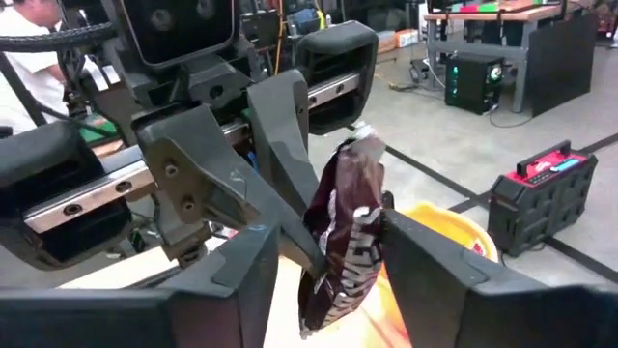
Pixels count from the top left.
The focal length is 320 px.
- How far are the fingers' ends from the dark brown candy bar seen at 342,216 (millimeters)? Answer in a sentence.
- The gap is 11 mm.
